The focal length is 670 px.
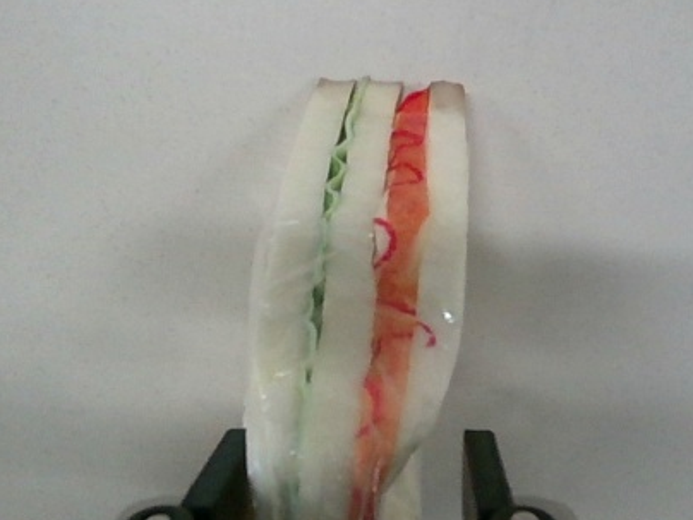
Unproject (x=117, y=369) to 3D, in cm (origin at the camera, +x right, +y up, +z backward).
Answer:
(-7.6, -3.7, -23.2)

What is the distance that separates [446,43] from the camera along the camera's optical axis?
209mm

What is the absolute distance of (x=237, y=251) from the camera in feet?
0.733

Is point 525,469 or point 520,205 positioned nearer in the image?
point 520,205

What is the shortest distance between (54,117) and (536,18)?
0.155 meters

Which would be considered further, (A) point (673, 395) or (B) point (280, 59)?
(A) point (673, 395)

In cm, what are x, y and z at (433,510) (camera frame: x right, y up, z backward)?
(3.2, -9.2, -24.3)

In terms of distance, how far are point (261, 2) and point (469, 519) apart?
0.159 metres

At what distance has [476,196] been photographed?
0.717ft

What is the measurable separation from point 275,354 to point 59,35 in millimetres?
134

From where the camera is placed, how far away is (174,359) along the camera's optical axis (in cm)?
23.2

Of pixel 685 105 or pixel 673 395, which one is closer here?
pixel 685 105

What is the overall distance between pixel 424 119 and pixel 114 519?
0.583ft

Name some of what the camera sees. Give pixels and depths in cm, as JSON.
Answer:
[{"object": "tray", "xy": [683, 170], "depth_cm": 21.6}, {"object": "sandwich", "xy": [366, 342], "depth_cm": 13.7}]

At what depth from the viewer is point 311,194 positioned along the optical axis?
15.0 cm

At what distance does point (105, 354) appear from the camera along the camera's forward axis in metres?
0.231

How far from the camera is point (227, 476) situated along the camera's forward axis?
0.138m

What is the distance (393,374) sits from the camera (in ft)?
0.448
